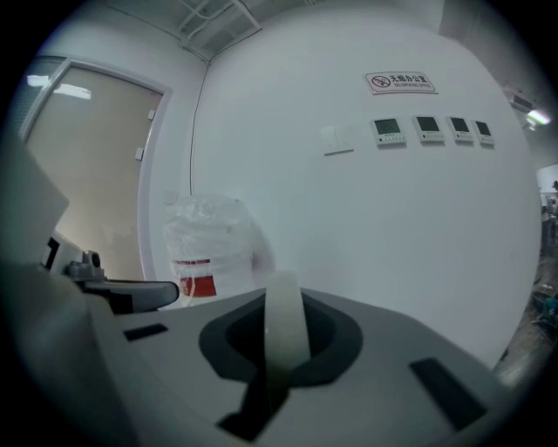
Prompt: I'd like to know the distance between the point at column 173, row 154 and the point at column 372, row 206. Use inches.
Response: approx 46in

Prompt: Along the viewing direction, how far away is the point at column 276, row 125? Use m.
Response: Somewhere near 0.42m.

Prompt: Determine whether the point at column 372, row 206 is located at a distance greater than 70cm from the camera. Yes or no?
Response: No

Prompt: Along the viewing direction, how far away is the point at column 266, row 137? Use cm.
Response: The point at column 266, row 137 sits about 45cm away.

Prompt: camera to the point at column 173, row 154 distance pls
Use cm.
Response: Maybe 72cm.

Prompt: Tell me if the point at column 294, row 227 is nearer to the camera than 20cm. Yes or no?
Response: No

